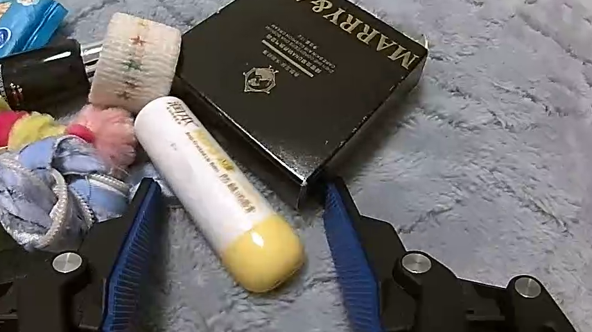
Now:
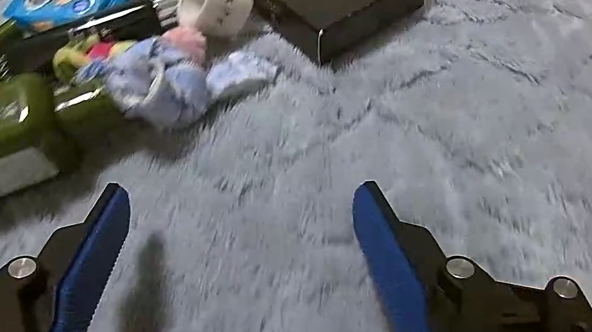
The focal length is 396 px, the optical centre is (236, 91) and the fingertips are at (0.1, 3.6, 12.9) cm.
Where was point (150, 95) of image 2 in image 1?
[49, 229]
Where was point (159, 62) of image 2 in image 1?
[63, 177]
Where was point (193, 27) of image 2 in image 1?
[119, 114]
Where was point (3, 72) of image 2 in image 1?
out of view
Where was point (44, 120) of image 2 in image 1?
out of view
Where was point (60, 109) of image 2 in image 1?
out of view
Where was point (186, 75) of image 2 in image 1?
[100, 193]
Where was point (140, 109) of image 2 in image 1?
[38, 246]
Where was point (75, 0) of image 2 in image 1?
out of view
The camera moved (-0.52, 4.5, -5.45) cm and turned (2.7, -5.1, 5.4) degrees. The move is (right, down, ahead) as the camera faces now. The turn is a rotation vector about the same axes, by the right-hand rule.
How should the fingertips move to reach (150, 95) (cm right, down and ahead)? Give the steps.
Match in image 1: (49, 229)
Lens distortion: too large to triangulate
Depth by eye ≈ 14.5 cm
Right of the camera = (x − centre x) × depth ÷ focal length = (150 − 236) × 14.5 ÷ 396 = -3.1 cm
Down from the camera = (y − centre y) × depth ÷ focal length = (95 − 91) × 14.5 ÷ 396 = 0.1 cm
Offset = (right, down, depth) − fingertips = (-3.1, 0.1, 14.5) − (0.1, 3.6, 12.9) = (-3.2, -3.5, 1.6) cm
Between the fingers? no
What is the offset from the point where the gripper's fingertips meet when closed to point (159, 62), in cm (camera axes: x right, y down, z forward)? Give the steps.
Match in image 1: (63, 177)
Lens distortion: significant, but it mostly cancels in the depth
Corrected for the turn = (63, 177) rotated by (-2.7, 5.1, -5.4) degrees = (111, 208)
Disparity in y = 208 − 62 = 146 px
Pixels from centre = 208 − 91 = 117 px
Depth = (focal length × move down − pixels from centre × move ahead) ÷ disparity = (396 × 4.5 − 117 × (-5.45)) ÷ 146 = (1782 − (-637.65)) ÷ 146 = 2419.65 ÷ 146 = 16.6 cm
Right of the camera = (x − centre x) × depth ÷ focal length = (159 − 236) × 16.6 ÷ 396 = -3.2 cm
Down from the camera = (y − centre y) × depth ÷ focal length = (62 − 91) × 16.6 ÷ 396 = -1.2 cm
Offset = (right, down, depth) − fingertips = (-3.2, -1.2, 16.6) − (0.1, 3.6, 12.9) = (-3.3, -4.8, 3.7) cm
Between the fingers? no
